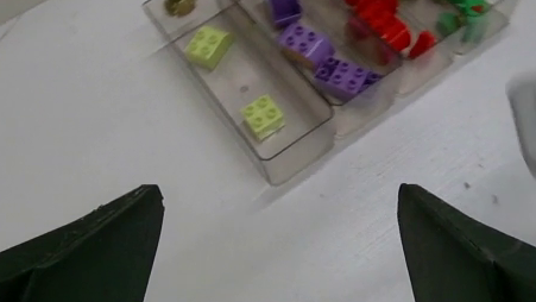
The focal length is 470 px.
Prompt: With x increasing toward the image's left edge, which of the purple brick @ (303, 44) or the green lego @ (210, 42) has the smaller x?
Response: the purple brick

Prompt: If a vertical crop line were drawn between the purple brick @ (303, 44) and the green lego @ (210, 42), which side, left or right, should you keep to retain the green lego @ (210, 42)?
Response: left

